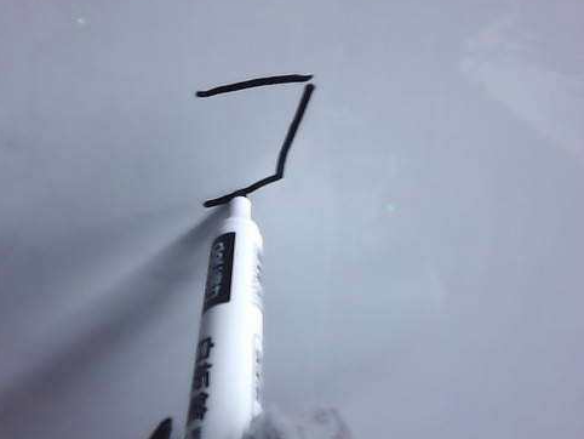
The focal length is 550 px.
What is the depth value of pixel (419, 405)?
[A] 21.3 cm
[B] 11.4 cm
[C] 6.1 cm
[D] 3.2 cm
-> [A]
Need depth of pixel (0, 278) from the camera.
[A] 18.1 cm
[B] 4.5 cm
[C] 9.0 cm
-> [A]
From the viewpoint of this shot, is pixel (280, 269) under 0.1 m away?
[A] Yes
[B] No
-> [B]
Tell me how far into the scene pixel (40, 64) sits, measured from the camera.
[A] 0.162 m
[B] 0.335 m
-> [A]
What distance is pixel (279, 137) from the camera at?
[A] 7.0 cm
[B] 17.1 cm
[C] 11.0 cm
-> [B]
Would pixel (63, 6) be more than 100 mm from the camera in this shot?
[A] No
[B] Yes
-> [B]
